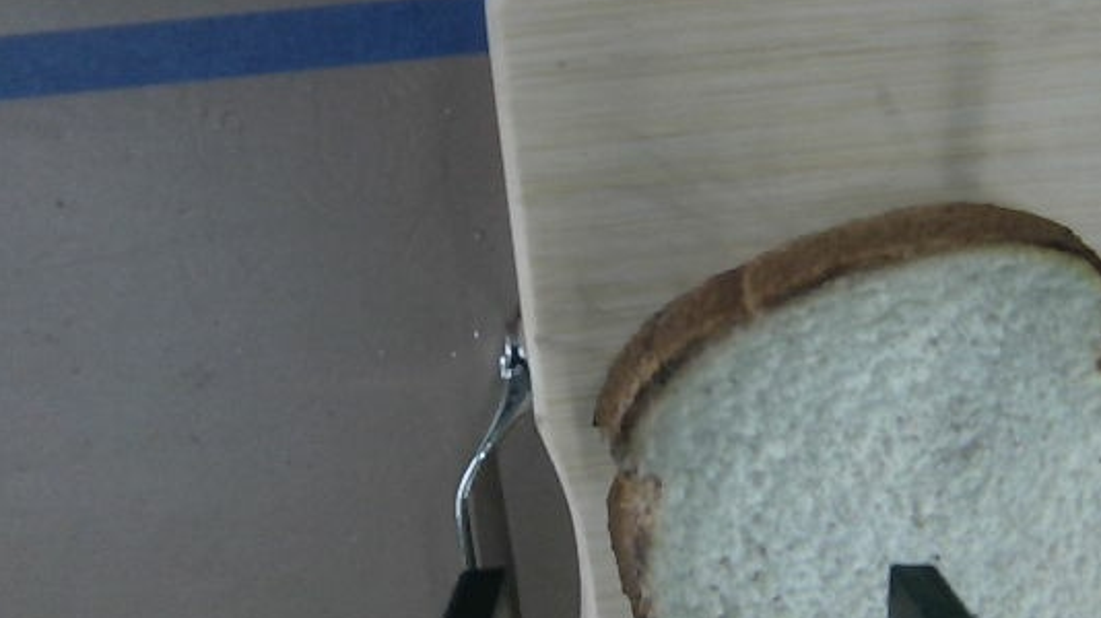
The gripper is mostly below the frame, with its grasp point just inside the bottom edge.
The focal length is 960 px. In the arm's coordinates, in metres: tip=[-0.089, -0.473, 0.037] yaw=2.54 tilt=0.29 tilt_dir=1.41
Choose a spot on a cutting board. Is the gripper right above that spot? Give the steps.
Cutting board: pixel (706, 108)
Spot straight below the gripper: (677, 549)
Gap right in the picture ≈ 0.007 m
Gap up in the picture ≈ 0.080 m
Picture right, in the arm's axes = (cos(yaw), sin(yaw)) = (cos(2.54), sin(2.54)) = (-0.824, 0.566)
Picture up, in the arm's axes = (-sin(yaw), cos(yaw)) = (-0.566, -0.824)
Move = gap right · picture right + gap up · picture up = 0.007 · (-0.824, 0.566) + 0.080 · (-0.566, -0.824) = (-0.051, -0.062) m
New position = tip + move = (-0.089, -0.473) + (-0.051, -0.062) = (-0.140, -0.535) m
Distance to move = √((-0.051)² + (-0.062)²) = 0.080 m
Lined up (within 0.02 m)? 0.080 ≥ 0.02, so no
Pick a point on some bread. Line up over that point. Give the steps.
Bread: pixel (902, 390)
Spot straight below the gripper: (677, 549)
Gap right in the picture ≈ 0.040 m
Gap up in the picture ≈ 0.031 m
Picture right, in the arm's axes = (cos(yaw), sin(yaw)) = (cos(2.54), sin(2.54)) = (-0.824, 0.566)
Picture up, in the arm's axes = (-sin(yaw), cos(yaw)) = (-0.566, -0.824)
Move = gap right · picture right + gap up · picture up = 0.040 · (-0.824, 0.566) + 0.031 · (-0.566, -0.824) = (-0.051, -0.003) m
New position = tip + move = (-0.089, -0.473) + (-0.051, -0.003) = (-0.140, -0.476) m
Distance to move = √((-0.051)² + (-0.003)²) = 0.051 m
Lined up to begin with (within 0.02 m)? 0.051 ≥ 0.02, so no
